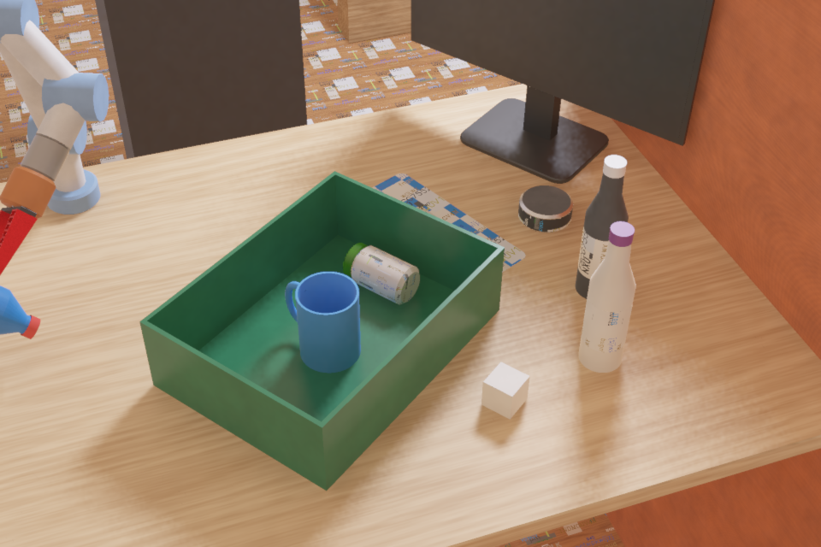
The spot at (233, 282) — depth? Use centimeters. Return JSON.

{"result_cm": 155}

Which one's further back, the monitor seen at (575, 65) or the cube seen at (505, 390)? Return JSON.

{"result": "monitor"}

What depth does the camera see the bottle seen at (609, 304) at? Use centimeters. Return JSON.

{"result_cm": 144}

